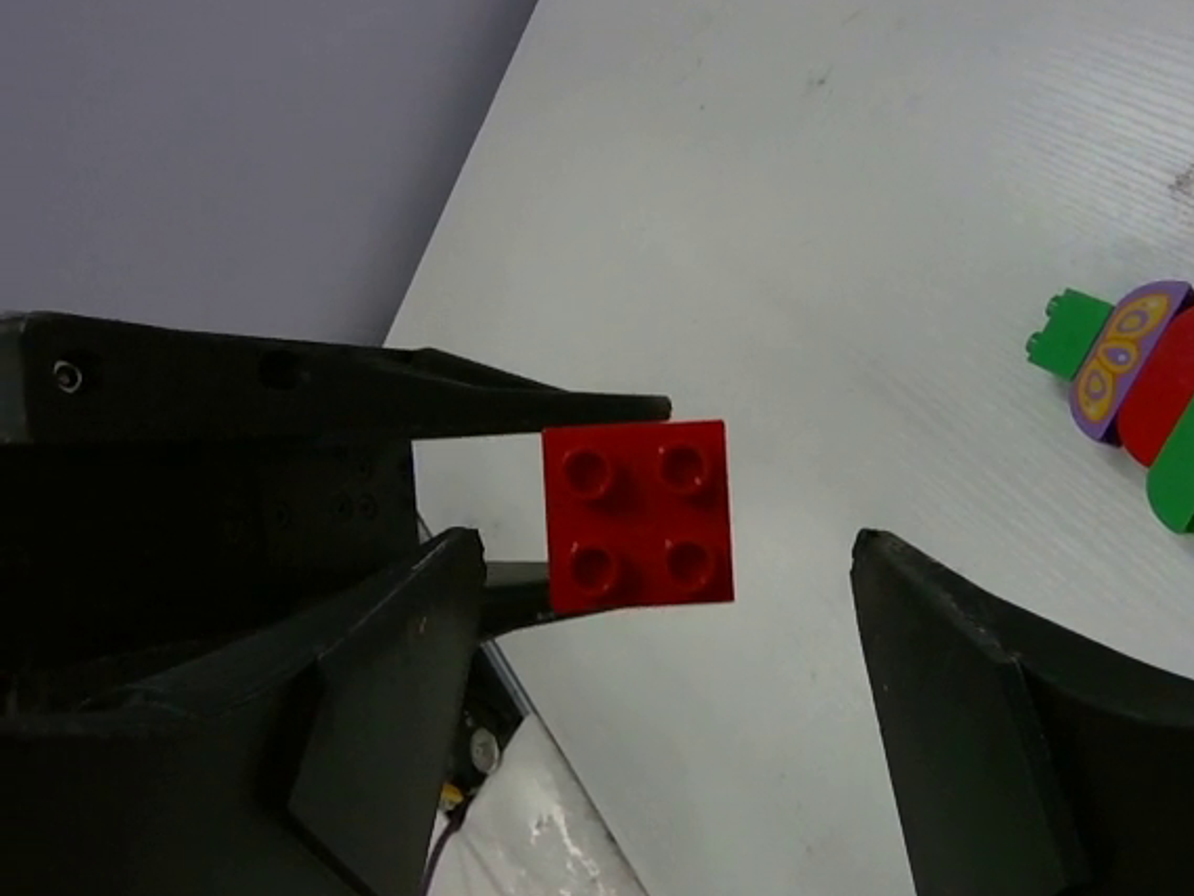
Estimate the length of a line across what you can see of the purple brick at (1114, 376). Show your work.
Real span ≈ 6.0 cm
Edge pixels: (1083, 431), (1169, 282)
Span in the image = √((1169 − 1083)² + (431 − 282)²) = 172 px
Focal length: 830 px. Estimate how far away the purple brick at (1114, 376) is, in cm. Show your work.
Distance from the camera = focal length × real span ÷ span in the image = 830 × 6.0 ÷ 172 = 29.0 cm
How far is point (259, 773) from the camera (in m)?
0.070
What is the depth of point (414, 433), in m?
0.171
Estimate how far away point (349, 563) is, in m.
0.200
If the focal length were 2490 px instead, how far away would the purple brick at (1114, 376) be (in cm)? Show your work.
Distance from the camera = focal length × real span ÷ span in the image = 2490 × 6.0 ÷ 172 = 86.9 cm
